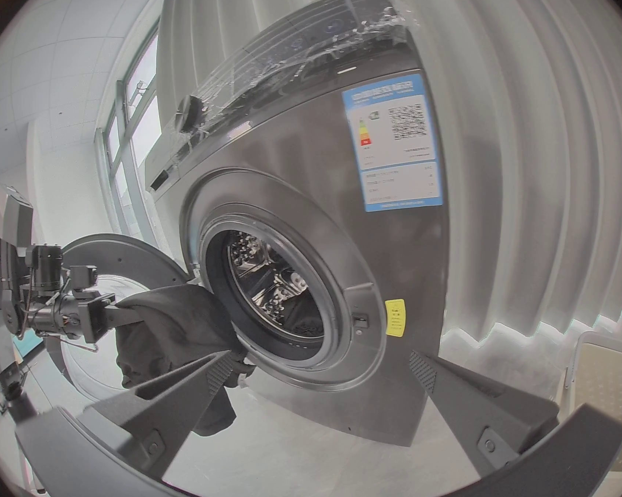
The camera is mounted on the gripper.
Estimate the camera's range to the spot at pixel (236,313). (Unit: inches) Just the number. 17.3
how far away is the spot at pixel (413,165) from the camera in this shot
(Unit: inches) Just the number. 5.3
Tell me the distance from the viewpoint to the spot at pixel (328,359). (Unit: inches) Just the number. 11.3
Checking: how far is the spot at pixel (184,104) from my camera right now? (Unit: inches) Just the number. 8.6
